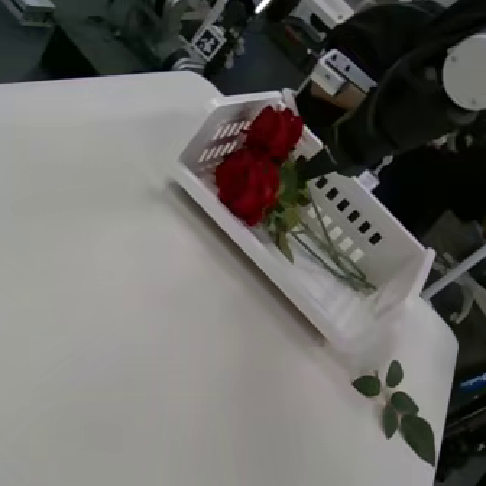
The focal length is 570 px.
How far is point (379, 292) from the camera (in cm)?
88.5
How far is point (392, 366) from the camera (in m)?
0.79
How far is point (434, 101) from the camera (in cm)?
56.5
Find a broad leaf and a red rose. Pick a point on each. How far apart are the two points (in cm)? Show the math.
Broad leaf: at (415, 431), depth ≈ 75.4 cm
Red rose: at (249, 187), depth ≈ 78.0 cm
Difference in the image plane ≈ 39.8 cm
Depth difference = 78.0 - 75.4 = 2.6 cm
Distance = √(difference in the image plane² + depth difference²) = √(39.8² + 2.6²) = 39.9 cm
